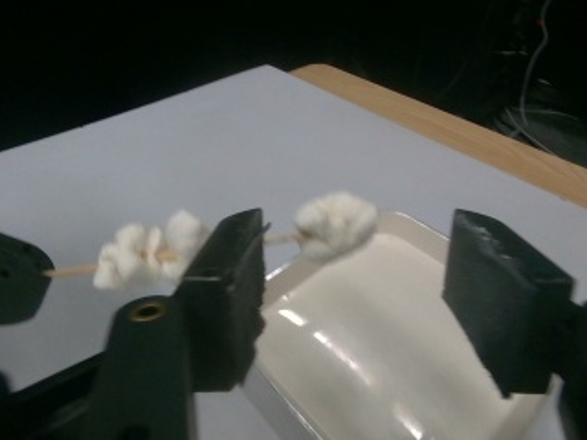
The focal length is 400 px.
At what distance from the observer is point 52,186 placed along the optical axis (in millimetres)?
360

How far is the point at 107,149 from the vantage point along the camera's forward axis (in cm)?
40.2

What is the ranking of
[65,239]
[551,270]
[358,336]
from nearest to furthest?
[551,270] < [358,336] < [65,239]

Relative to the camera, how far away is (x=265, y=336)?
0.774 feet

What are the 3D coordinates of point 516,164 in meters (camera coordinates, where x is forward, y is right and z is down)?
(0.393, 0.228, -0.057)

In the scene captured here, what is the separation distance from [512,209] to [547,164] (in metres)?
0.126

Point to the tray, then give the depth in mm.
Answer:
(360, 365), 219 mm

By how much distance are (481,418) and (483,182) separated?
210mm

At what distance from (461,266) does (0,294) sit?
134mm

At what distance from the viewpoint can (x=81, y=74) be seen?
0.546 meters

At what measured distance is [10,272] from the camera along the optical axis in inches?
5.05

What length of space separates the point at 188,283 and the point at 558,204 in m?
0.338

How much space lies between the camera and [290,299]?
25.4cm

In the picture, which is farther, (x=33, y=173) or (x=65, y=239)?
(x=33, y=173)

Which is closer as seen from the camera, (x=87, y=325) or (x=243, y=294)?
(x=243, y=294)

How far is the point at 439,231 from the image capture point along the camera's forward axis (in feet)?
0.970

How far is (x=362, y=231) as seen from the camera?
3.74 inches

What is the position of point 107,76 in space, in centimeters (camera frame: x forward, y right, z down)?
(57.1, -26.0, -20.2)
